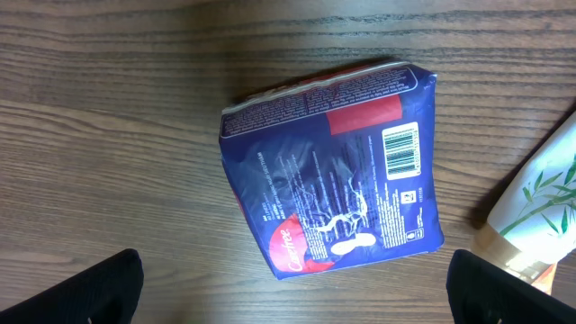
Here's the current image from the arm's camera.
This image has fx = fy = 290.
[request] What lateral offset do the fingertips have to make up to be aligned with the pack at x=327, y=139 (mm)? Tell me briefly.
[reply] It comes to 21 millimetres right.
[request] Specify the displacement of the fingertips to the barcode at x=400, y=139, resolved along the gripper's left-right, up-down and forward-back axes. [mm] Use a full sentence.
[reply] The barcode at x=400, y=139 is 60 millimetres right, 15 millimetres up and 73 millimetres forward.
[request] How far is the pack at x=327, y=139 in front of your fingers, counting only the gripper's forward direction (mm)? Tell me briefly.
[reply] 72 millimetres along the approach axis.
[request] From the gripper's perspective, how far above or below its aim is the pack at x=327, y=139 (mm)? Tell me briefly.
[reply] I'd say 15 millimetres up.
